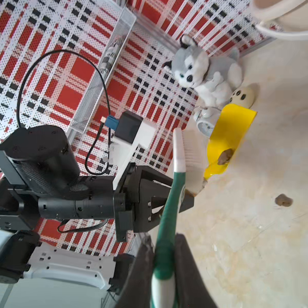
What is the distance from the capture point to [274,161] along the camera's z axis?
1.100 feet

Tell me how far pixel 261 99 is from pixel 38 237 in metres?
0.642

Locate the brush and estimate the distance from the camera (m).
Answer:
(179,160), 0.155 m

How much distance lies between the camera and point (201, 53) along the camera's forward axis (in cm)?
48.1

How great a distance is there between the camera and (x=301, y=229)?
254 millimetres

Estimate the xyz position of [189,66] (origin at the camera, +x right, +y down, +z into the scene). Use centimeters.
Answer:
(10.2, -23.3, 48.6)

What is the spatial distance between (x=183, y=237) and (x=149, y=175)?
0.566 ft

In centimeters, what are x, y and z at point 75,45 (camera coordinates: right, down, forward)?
(-29.7, -38.4, 66.5)

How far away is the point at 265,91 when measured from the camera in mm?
429

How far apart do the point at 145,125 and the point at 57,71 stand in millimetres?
624

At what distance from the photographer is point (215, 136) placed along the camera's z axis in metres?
0.259

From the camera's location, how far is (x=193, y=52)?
0.474 metres

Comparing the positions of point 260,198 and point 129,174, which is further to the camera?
point 260,198

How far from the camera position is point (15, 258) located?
0.388 m

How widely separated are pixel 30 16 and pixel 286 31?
30.57 inches

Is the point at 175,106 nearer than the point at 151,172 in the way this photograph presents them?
No

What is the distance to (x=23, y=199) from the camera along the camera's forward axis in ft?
0.750

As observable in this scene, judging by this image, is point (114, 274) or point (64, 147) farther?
point (114, 274)
